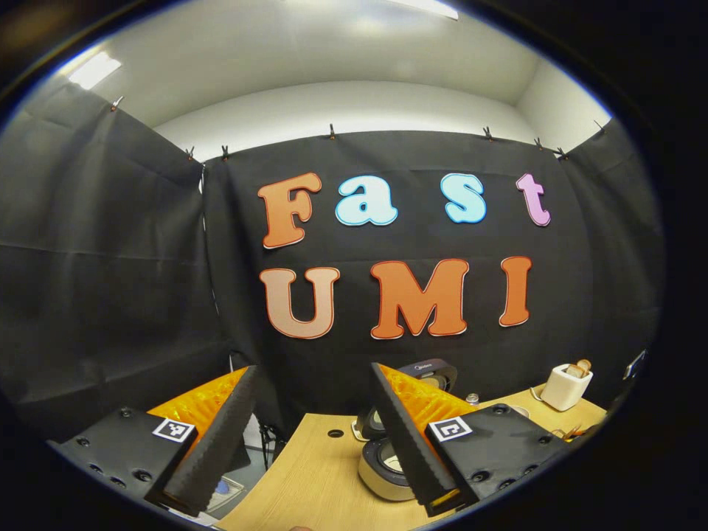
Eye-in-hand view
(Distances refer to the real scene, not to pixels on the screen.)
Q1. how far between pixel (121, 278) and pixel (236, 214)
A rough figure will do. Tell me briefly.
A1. The Euclidean distance from pixel (121, 278) to pixel (236, 214) measures 602mm.

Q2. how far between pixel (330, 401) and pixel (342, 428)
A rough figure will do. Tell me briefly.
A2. The Euclidean distance from pixel (330, 401) to pixel (342, 428) measures 181mm.

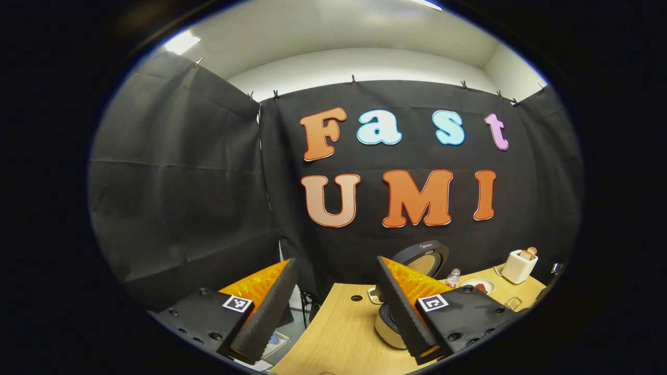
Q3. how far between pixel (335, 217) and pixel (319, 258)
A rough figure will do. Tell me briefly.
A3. The Euclidean distance from pixel (335, 217) to pixel (319, 258) measures 352mm.

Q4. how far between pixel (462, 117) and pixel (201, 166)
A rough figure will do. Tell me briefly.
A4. The Euclidean distance from pixel (462, 117) to pixel (201, 166) measures 1351mm.

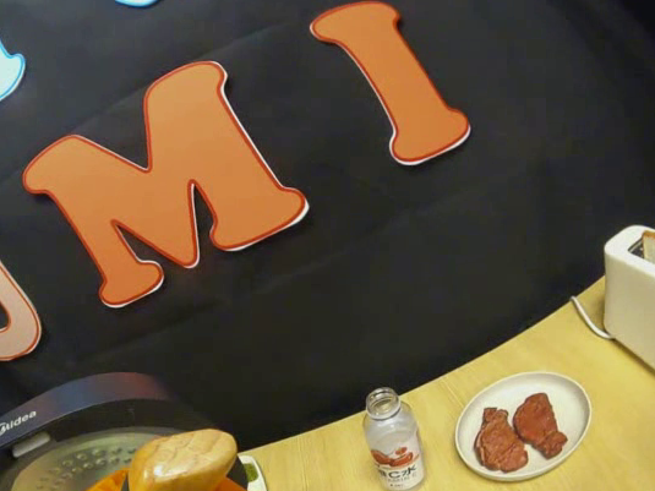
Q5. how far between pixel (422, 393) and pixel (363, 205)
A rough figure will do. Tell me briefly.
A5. The Euclidean distance from pixel (422, 393) to pixel (363, 205) measures 371mm.

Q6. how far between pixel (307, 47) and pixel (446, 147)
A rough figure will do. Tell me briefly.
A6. The Euclidean distance from pixel (307, 47) to pixel (446, 147) measures 269mm.

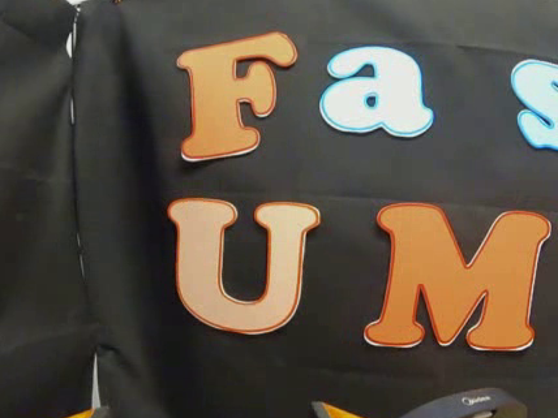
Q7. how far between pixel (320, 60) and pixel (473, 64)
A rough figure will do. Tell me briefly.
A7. The Euclidean distance from pixel (320, 60) to pixel (473, 64) measures 348mm.

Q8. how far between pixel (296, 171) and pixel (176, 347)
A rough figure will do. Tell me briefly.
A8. The Euclidean distance from pixel (296, 171) to pixel (176, 347) measures 532mm.

